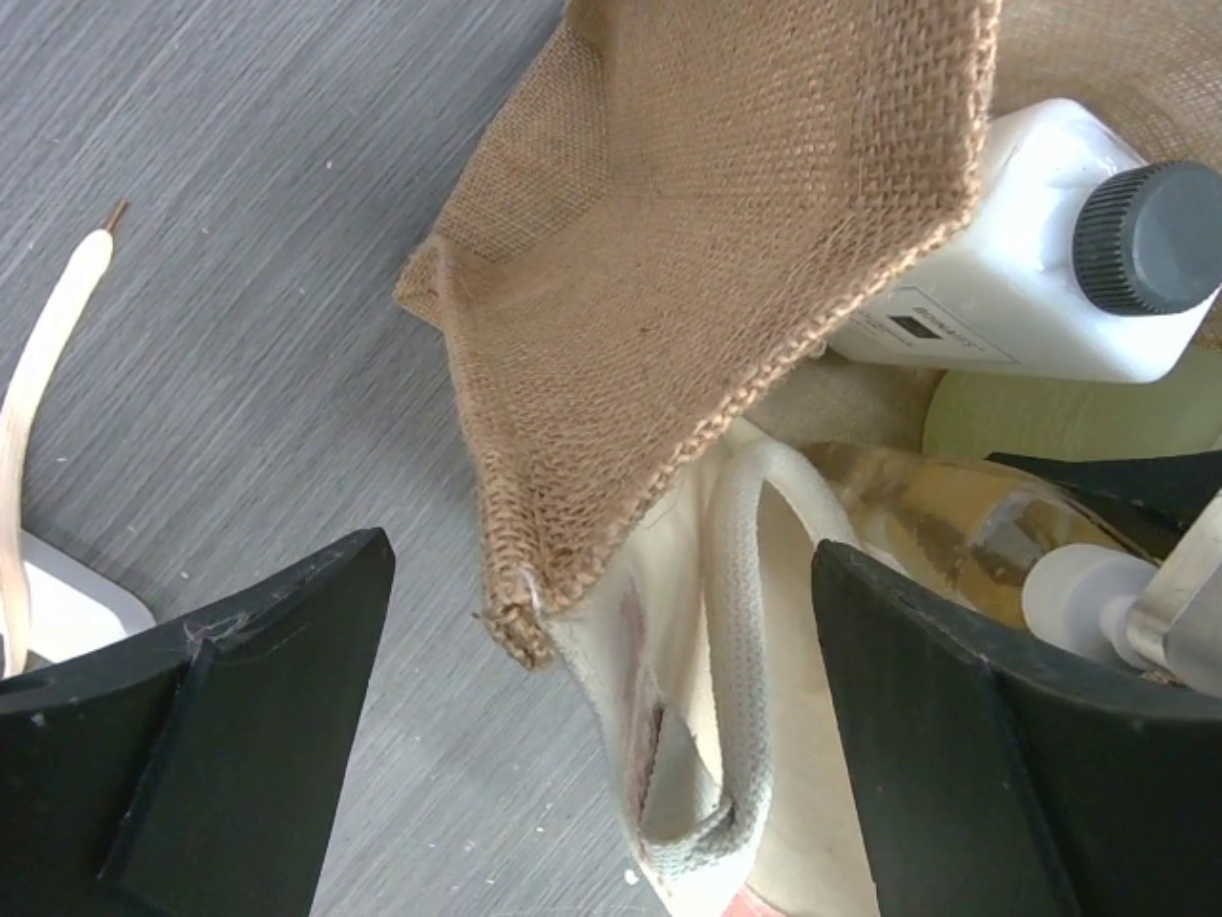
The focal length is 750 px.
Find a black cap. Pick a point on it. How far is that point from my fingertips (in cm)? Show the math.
Where the fingertips would meet: pixel (600, 546), depth ≈ 14.9 cm
Black cap: pixel (1148, 234), depth ≈ 16.9 cm
Forward = object depth − fingertip depth = 16.9 − 14.9 = 2.0 cm
Right of the fingertips ≈ 12.5 cm
Down from the fingertips ≈ -6.9 cm
Straight-line distance = √(forward² + right² + down²) = √(2.0² + 12.5² + (-6.9)²) = 14.4 cm
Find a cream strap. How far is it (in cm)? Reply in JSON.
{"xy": [90, 258], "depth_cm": 27.7}
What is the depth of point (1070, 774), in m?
0.07
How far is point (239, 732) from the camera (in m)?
0.09
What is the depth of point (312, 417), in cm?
30.6
